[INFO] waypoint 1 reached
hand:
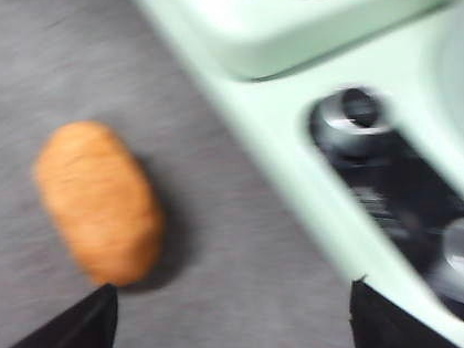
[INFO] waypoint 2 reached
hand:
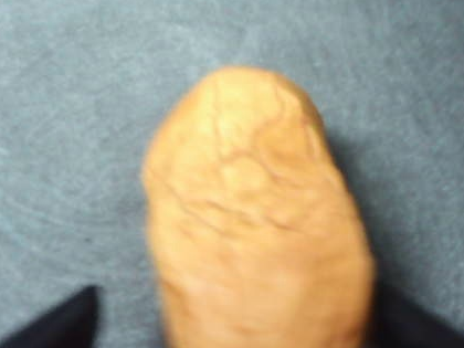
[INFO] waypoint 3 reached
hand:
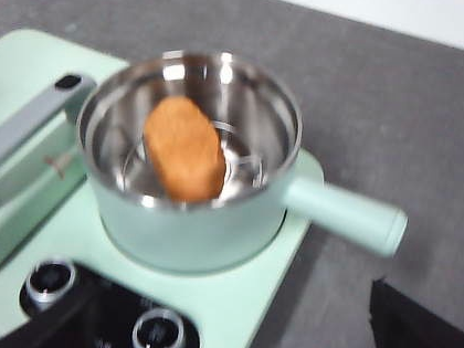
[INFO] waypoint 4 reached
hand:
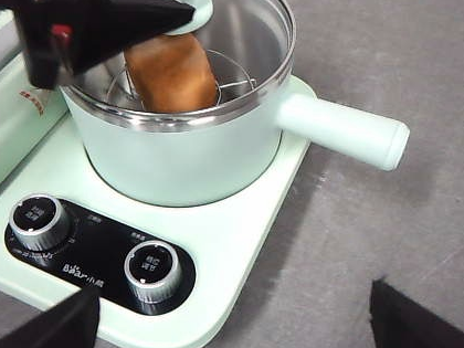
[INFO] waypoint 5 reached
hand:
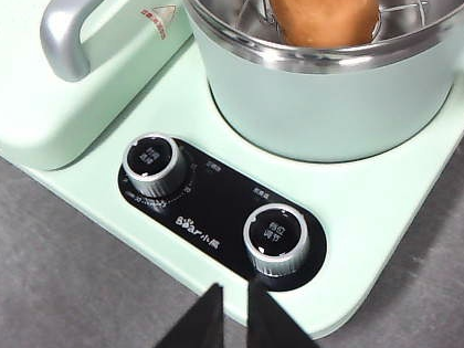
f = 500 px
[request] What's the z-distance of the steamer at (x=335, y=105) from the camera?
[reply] The distance from the camera to the steamer at (x=335, y=105) comes out to 241 mm.
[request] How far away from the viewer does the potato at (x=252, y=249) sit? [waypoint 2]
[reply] The z-distance from the camera to the potato at (x=252, y=249) is 106 mm.
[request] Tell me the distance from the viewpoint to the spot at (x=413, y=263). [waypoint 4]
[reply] The z-distance from the camera to the spot at (x=413, y=263) is 388 mm.
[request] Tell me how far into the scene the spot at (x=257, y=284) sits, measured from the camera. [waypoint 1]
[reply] Judging by eye, the spot at (x=257, y=284) is 276 mm from the camera.
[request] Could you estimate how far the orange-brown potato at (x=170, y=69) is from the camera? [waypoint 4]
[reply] From the lens, the orange-brown potato at (x=170, y=69) is about 316 mm away.
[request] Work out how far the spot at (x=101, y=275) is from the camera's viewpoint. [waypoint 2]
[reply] The z-distance from the camera to the spot at (x=101, y=275) is 155 mm.
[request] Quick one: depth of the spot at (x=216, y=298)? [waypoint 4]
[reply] The estimated depth of the spot at (x=216, y=298) from the camera is 313 mm.
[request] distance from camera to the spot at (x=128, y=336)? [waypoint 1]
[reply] The spot at (x=128, y=336) lies at roughly 259 mm from the camera.
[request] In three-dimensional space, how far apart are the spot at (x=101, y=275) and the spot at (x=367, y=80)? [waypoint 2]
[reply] The straight-line distance between the spot at (x=101, y=275) and the spot at (x=367, y=80) is 110 mm.
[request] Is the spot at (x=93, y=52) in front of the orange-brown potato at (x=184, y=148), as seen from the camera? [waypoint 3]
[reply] no
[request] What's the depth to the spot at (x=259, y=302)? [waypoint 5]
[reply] Seen from the camera, the spot at (x=259, y=302) lies at a depth of 107 mm.
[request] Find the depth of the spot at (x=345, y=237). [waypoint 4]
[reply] The spot at (x=345, y=237) has a depth from the camera of 402 mm.
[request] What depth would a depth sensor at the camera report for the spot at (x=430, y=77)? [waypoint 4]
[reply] The distance from the camera to the spot at (x=430, y=77) is 517 mm.
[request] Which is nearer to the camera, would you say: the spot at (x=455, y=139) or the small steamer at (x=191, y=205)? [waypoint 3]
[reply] Between the spot at (x=455, y=139) and the small steamer at (x=191, y=205), the one that comes first in depth is the small steamer at (x=191, y=205).
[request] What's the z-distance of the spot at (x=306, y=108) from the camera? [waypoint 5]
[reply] Measured from the camera, the spot at (x=306, y=108) is 247 mm away.
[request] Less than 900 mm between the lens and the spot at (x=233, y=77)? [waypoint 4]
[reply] yes
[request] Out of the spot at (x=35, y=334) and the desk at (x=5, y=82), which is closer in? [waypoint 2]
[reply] Of the desk at (x=5, y=82) and the spot at (x=35, y=334), the one nearer the lens is the spot at (x=35, y=334).
